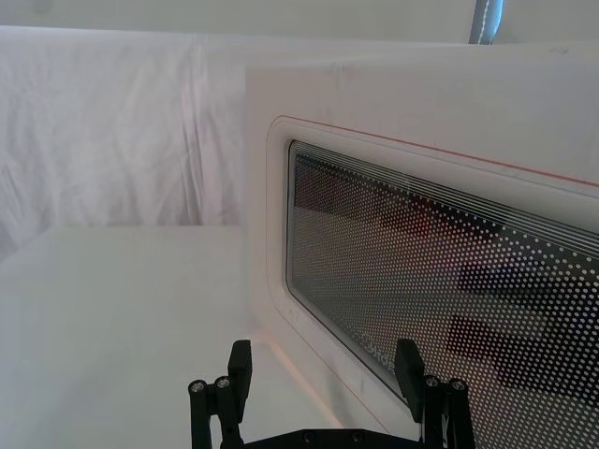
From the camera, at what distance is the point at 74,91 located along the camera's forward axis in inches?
23.55

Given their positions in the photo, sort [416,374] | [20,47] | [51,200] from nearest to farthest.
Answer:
[416,374]
[20,47]
[51,200]

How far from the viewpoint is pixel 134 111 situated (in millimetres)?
618

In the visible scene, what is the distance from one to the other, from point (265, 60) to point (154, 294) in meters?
0.412

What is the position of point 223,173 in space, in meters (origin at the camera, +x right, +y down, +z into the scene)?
(-0.142, -0.093, 0.669)

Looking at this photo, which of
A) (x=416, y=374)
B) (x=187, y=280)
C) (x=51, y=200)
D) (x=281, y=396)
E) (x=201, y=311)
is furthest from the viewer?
(x=51, y=200)

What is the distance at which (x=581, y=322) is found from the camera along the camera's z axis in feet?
0.502

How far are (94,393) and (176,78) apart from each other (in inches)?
19.32

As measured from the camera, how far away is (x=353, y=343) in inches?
9.95

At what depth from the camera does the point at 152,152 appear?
2.108ft

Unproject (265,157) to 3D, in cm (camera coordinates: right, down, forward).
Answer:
(-3.0, -5.4, 29.7)

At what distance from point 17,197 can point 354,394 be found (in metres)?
0.683

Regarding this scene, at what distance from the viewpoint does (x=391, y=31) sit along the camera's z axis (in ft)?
2.832

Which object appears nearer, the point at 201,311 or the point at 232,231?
the point at 201,311

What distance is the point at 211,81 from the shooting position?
61.5 centimetres

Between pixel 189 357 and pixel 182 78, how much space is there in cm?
46.3

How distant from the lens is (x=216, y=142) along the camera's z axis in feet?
2.131

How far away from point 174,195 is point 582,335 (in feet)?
2.077

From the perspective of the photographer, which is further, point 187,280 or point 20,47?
point 20,47

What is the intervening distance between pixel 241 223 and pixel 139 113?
0.255m

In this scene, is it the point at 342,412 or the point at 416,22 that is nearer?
the point at 342,412

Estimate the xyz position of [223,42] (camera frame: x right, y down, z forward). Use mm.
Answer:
(-129, -299, 603)

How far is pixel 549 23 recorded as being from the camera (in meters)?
0.886
